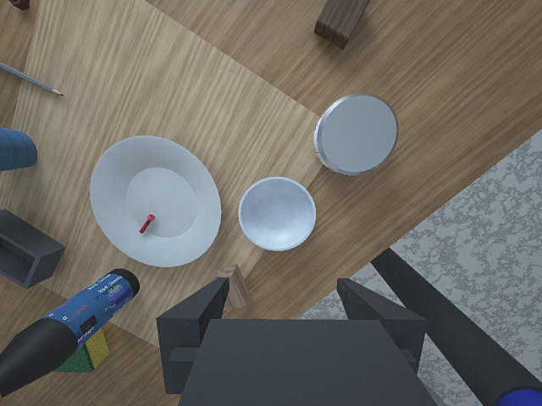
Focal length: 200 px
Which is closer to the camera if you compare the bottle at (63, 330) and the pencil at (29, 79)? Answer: the bottle
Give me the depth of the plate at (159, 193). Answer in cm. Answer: roughly 27.2 cm
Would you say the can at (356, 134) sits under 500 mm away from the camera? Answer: yes
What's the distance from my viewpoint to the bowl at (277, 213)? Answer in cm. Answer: roughly 26.7 cm
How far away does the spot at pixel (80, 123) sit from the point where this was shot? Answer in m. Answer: roughly 0.261 m
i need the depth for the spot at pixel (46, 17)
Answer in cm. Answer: roughly 23.3 cm
